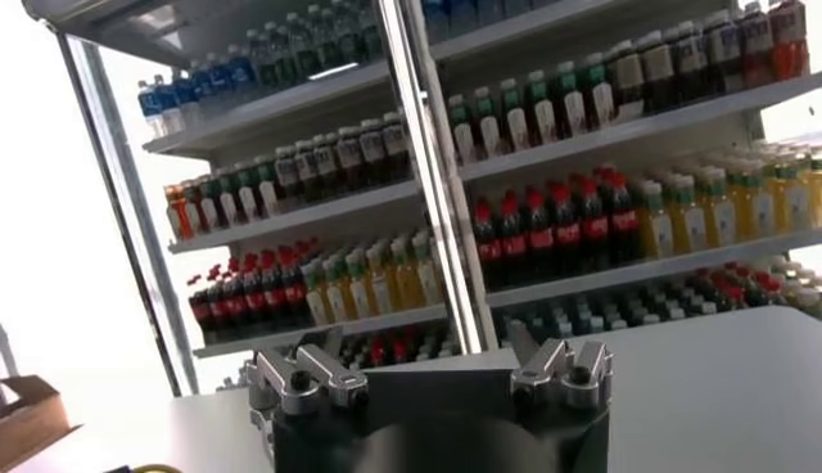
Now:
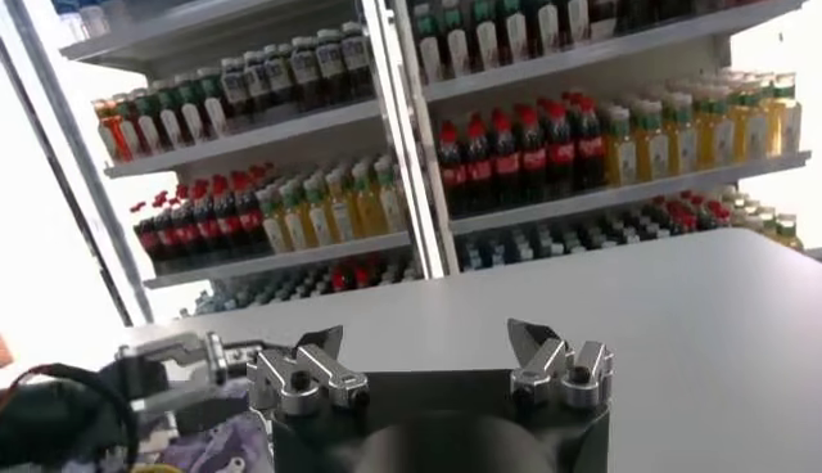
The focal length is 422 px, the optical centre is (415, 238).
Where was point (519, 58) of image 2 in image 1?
[549, 139]
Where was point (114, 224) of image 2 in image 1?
[171, 295]
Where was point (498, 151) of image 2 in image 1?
[532, 225]
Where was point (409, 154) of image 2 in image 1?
[445, 229]
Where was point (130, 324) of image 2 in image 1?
[178, 393]
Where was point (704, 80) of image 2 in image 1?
[737, 154]
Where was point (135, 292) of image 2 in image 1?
[184, 361]
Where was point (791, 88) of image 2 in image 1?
out of view
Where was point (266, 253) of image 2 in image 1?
[308, 325]
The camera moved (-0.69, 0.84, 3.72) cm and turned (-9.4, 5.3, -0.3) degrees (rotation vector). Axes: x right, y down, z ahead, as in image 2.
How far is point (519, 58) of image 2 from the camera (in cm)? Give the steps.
Match in image 1: (549, 139)
Lens distortion: small
Corrected for the turn = (549, 139) rotated by (9.4, -5.3, 0.3) degrees = (514, 67)
Disparity in y = 67 − 58 = 9 px, too small to triangulate
Depth by eye ≈ 106.5 cm
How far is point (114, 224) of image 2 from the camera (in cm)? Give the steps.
Match in image 1: (171, 295)
Lens distortion: small
Corrected for the turn = (171, 295) rotated by (9.4, -5.3, 0.3) degrees = (118, 225)
Disparity in x = 118 − 114 = 4 px, too small to triangulate
Depth by eye ≈ 202.0 cm
